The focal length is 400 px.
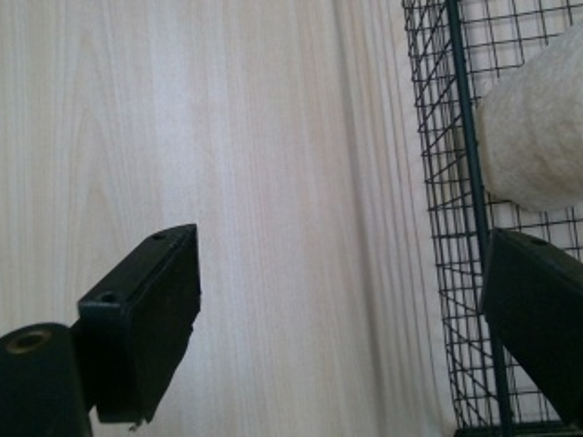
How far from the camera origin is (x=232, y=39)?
8.35 inches

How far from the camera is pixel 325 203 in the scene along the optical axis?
0.20m

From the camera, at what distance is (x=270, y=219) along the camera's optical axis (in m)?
0.20

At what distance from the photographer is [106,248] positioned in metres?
0.21

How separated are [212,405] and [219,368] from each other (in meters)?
0.02

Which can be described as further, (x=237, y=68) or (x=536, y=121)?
(x=237, y=68)

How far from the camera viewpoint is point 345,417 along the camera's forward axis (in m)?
0.19

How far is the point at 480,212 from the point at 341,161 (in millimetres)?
95

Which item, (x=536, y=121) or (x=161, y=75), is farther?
(x=161, y=75)

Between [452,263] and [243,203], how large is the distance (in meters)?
0.11

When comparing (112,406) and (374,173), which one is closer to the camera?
(112,406)

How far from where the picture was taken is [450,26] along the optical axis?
0.12 meters

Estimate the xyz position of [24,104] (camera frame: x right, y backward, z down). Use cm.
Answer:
(-14.9, -22.3, -6.3)

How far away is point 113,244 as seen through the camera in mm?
212

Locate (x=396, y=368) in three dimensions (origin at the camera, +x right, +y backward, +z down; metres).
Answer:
(0.051, -0.192, 0.073)

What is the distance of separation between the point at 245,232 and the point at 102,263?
7.8 centimetres

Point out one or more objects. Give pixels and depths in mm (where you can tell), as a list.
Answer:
- loofah [572,117]: 116 mm
- basket mesh [463,182]

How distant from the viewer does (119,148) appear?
215 mm
